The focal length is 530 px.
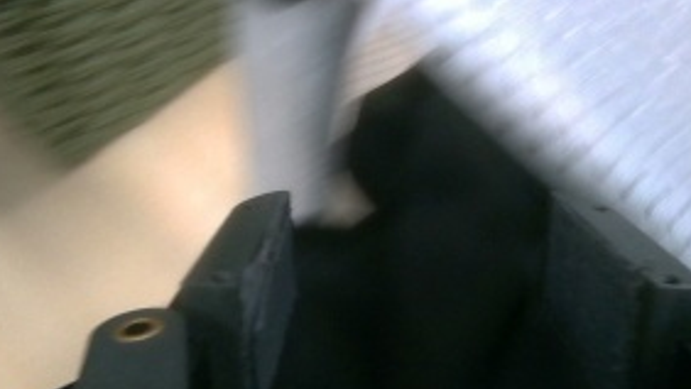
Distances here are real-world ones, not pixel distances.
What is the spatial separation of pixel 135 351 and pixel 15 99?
20.7cm

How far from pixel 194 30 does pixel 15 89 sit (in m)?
0.089

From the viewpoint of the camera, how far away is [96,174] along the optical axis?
0.842ft

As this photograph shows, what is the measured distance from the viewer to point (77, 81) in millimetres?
240

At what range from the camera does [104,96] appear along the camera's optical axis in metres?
0.255

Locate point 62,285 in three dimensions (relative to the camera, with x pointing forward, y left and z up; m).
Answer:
(0.226, 0.117, -0.038)

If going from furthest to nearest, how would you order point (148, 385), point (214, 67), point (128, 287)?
point (214, 67)
point (128, 287)
point (148, 385)

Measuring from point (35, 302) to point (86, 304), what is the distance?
2.1cm

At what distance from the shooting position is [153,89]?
0.900 ft

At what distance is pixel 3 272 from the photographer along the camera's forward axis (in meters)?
0.228

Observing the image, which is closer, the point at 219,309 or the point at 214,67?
the point at 219,309

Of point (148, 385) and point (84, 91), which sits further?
point (84, 91)

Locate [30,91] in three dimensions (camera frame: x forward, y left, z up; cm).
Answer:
(22.7, 13.1, 4.3)

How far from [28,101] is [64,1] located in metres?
0.045

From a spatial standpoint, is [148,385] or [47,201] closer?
[148,385]

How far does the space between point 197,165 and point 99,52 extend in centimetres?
6.5

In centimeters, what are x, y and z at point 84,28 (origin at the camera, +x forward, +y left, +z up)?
(22.8, 11.0, 7.0)

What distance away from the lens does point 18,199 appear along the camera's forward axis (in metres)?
0.247

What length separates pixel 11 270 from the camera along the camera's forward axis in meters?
0.228

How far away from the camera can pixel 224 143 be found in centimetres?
27.0

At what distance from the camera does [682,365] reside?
68 millimetres

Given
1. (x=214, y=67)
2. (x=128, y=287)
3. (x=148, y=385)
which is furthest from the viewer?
(x=214, y=67)

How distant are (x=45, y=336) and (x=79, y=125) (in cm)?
9.6
